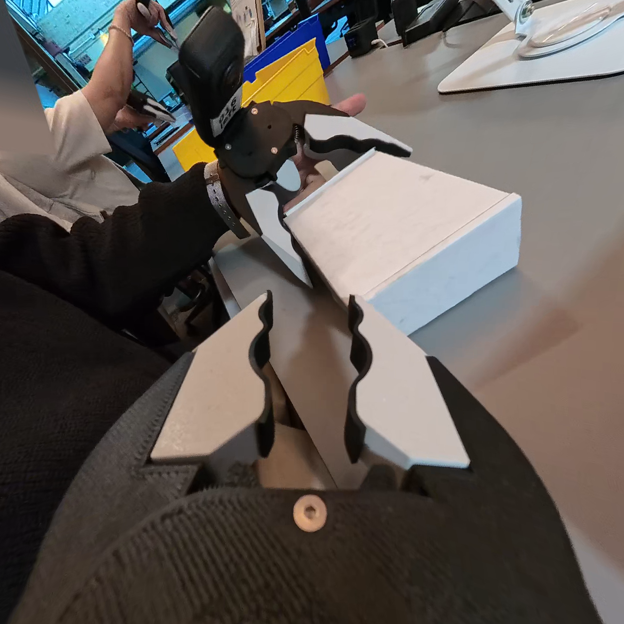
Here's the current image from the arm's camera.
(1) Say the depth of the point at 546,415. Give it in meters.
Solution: 0.130 m.
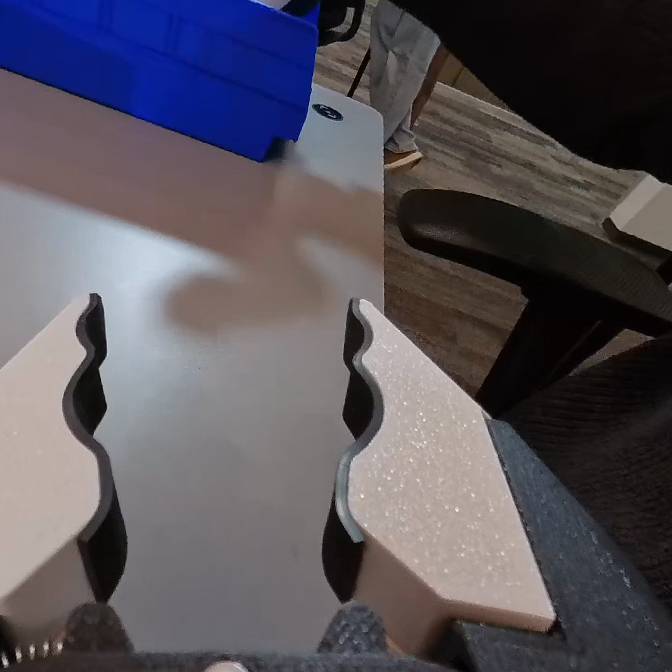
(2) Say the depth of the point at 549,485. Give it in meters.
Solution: 0.086 m.
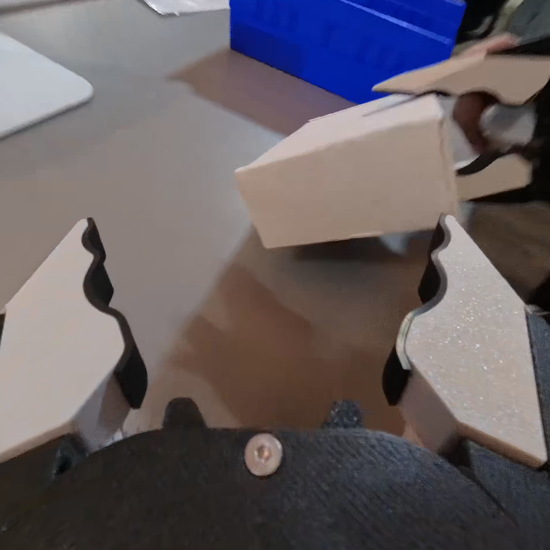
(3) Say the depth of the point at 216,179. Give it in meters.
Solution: 0.276 m.
